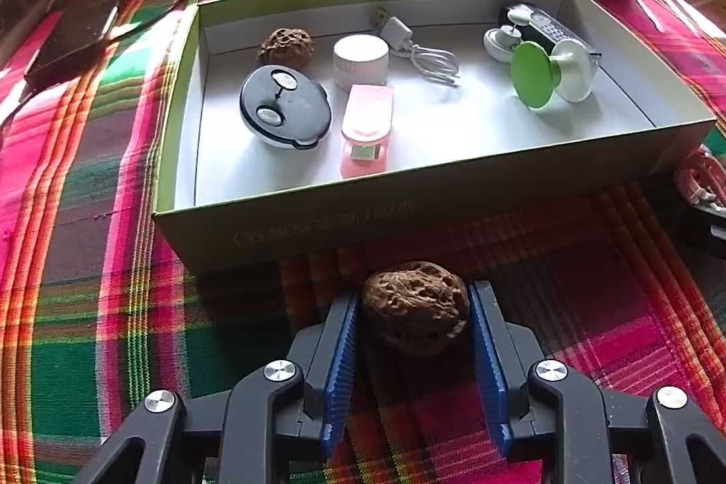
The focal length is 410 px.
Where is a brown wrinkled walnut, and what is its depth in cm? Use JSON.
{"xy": [417, 316], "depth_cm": 10.2}
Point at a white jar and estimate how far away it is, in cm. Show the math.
Position in the image: (360, 58)
Edges: (333, 64), (389, 60)
Span in the image = √((389 − 333)² + (64 − 60)²) = 56 px
Actual span ≈ 2.7 cm
Depth = focal length × actual span ÷ span in the image = 410 × 2.7 ÷ 56 = 19.8 cm
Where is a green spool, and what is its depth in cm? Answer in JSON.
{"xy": [546, 73], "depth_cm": 17.7}
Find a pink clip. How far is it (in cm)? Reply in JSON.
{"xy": [368, 124], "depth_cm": 14.3}
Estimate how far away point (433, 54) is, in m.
0.20
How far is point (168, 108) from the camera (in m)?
0.13
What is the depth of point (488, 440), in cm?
10.3
